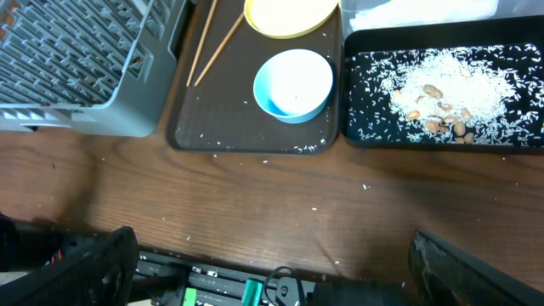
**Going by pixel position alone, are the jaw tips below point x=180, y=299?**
no

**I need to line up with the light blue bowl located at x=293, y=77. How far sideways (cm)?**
3.7 right

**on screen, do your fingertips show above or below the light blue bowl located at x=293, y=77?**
below

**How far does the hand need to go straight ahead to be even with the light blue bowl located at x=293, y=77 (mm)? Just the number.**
388

